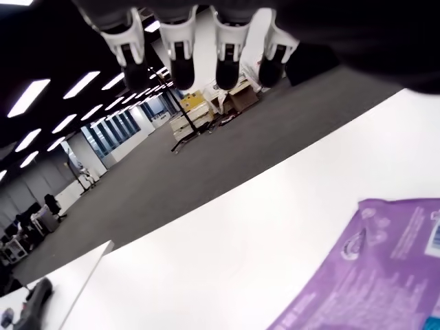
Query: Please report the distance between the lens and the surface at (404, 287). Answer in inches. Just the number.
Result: 2.9
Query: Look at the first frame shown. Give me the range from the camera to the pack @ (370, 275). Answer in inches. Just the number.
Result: 3.5
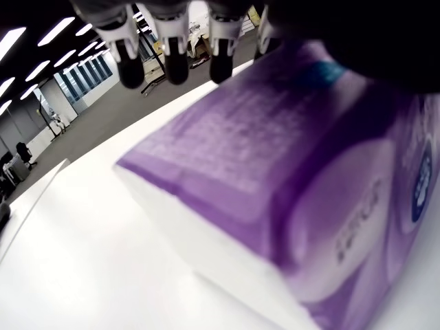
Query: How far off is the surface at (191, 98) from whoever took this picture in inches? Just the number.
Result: 16.1
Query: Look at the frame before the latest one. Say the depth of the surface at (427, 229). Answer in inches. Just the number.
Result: 3.5
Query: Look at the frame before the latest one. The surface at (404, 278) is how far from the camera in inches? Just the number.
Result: 3.0
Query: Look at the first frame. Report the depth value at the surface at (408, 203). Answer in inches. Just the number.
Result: 4.4
